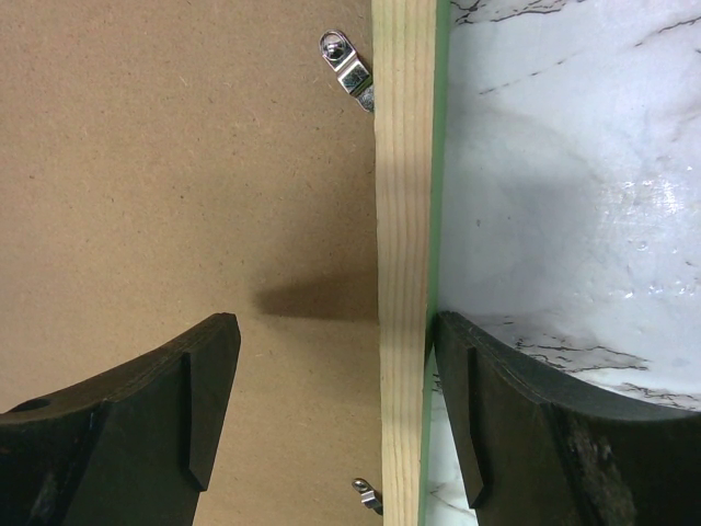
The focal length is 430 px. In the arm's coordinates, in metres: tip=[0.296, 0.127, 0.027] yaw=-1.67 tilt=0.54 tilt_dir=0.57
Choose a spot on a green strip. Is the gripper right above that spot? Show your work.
Green strip: at (436, 254)
Going straight down, the gripper lands at: (342, 313)
Offset right in the image ≈ 0.031 m
Offset up in the image ≈ 0.026 m
Image right, in the arm's axes = (cos(yaw), sin(yaw)) = (cos(-1.67), sin(-1.67)) = (-0.099, -0.995)
Image up, in the arm's axes = (-sin(yaw), cos(yaw)) = (0.995, -0.099)
Move = offset right × image right + offset up × image up = 0.031 × (-0.099, -0.995) + 0.026 × (0.995, -0.099) = (0.023, -0.033) m
New position = tip + move = (0.296, 0.127) + (0.023, -0.033) = (0.319, 0.094) m
Distance to move = √(0.023² + (-0.033)²) = 0.040 m
Lined up (within 0.02 m)? 0.040 ≥ 0.02, so no
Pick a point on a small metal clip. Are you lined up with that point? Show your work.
Small metal clip: at (340, 54)
Going straight down, the gripper lands at: (342, 313)
Offset right in the image ≈ 0.001 m
Offset up in the image ≈ 0.083 m
Image right, in the arm's axes = (cos(yaw), sin(yaw)) = (cos(-1.67), sin(-1.67)) = (-0.099, -0.995)
Image up, in the arm's axes = (-sin(yaw), cos(yaw)) = (0.995, -0.099)
Move = offset right × image right + offset up × image up = 0.001 × (-0.099, -0.995) + 0.083 × (0.995, -0.099) = (0.082, -0.009) m
New position = tip + move = (0.296, 0.127) + (0.082, -0.009) = (0.378, 0.118) m
Distance to move = √(0.082² + (-0.009)²) = 0.082 m
Lined up (within 0.02 m)? 0.082 ≥ 0.02, so no
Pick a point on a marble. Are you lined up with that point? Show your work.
Marble: at (571, 236)
Going straight down, the gripper lands at: (342, 313)
Offset right in the image ≈ 0.069 m
Offset up in the image ≈ 0.035 m
Image right, in the arm's axes = (cos(yaw), sin(yaw)) = (cos(-1.67), sin(-1.67)) = (-0.099, -0.995)
Image up, in the arm's axes = (-sin(yaw), cos(yaw)) = (0.995, -0.099)
Move = offset right × image right + offset up × image up = 0.069 × (-0.099, -0.995) + 0.035 × (0.995, -0.099) = (0.028, -0.072) m
New position = tip + move = (0.296, 0.127) + (0.028, -0.072) = (0.324, 0.055) m
Distance to move = √(0.028² + (-0.072)²) = 0.077 m
Lined up (within 0.02 m)? 0.077 ≥ 0.02, so no
